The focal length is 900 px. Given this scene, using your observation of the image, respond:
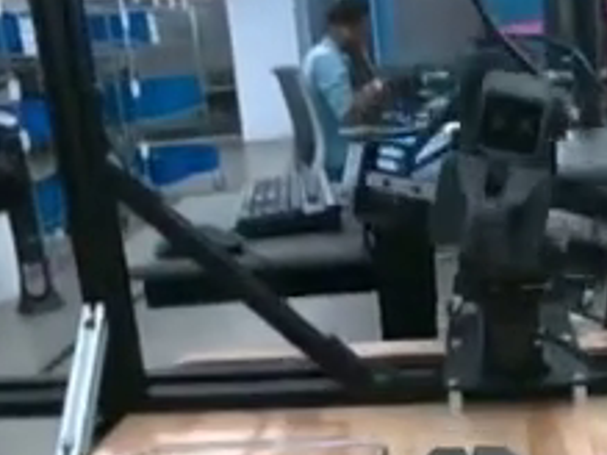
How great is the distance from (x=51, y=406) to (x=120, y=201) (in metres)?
0.209

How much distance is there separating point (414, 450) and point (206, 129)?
4685mm

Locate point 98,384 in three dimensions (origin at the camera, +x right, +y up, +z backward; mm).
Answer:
(-180, -139, -804)

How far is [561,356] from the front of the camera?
0.802 m

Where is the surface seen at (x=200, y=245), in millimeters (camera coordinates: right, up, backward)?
(-90, -18, -825)

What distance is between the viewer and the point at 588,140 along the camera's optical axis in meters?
1.440

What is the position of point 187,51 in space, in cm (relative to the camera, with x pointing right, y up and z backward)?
(-63.4, 96.4, -525.8)

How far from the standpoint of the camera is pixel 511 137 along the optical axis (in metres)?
0.613

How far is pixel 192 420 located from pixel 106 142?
0.260 meters

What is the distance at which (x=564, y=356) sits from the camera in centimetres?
80.2

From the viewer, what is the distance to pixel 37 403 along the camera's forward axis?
86.5 centimetres

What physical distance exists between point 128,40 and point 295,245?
424.9cm

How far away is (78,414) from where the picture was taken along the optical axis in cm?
77.4

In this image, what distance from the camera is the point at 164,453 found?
761 millimetres

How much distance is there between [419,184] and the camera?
1.181 metres

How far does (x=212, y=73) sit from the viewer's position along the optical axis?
527.4cm

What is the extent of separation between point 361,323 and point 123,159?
0.455 metres
